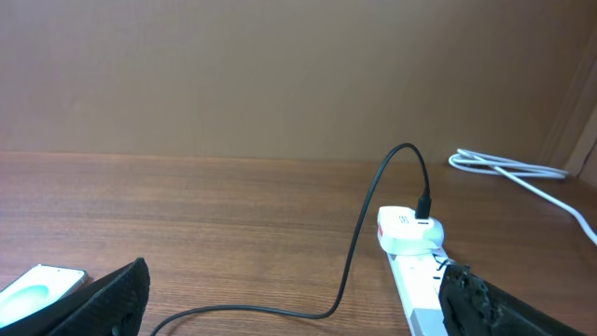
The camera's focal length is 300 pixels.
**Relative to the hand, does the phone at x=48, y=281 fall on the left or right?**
Left

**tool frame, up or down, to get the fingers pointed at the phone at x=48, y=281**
Down

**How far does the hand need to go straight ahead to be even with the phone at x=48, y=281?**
16.6cm

